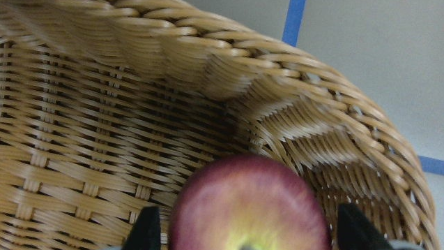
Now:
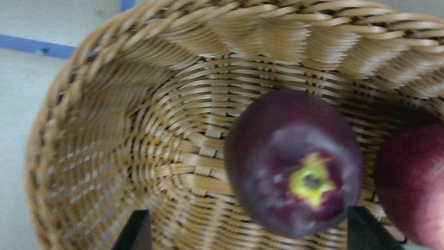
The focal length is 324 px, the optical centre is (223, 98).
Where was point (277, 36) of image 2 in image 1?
[26, 17]
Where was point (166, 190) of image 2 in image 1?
out of view
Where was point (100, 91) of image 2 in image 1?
out of view
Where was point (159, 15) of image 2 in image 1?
out of view
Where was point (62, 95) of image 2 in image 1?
out of view
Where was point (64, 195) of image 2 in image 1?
out of view
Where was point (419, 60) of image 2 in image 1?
[175, 49]
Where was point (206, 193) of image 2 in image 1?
out of view
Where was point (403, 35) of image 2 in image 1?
[137, 15]
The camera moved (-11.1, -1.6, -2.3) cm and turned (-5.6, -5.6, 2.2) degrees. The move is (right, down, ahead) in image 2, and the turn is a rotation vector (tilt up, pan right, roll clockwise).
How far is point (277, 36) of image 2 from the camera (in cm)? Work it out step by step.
Same point in image 1: (26, 17)
Lens distortion: small
Corrected for the turn = (26, 17) rotated by (5.6, 5.6, -2.2) degrees = (59, -5)
Shift in x = 59 - 277 = -218 px
Pixels from centre = 59 - 223 = -164 px
Depth = (focal length × move right - pixels from centre × move ahead) / shift = (324 × (-11.1) - (-164) × (-2.3)) / (-218) = (-3596.4 - 377.2) / (-218) = -3973.6 / (-218) = 18.2 cm
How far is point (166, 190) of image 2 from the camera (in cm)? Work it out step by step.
Same point in image 1: out of view, so can't triangulate
Estimated depth ≈ 24.0 cm
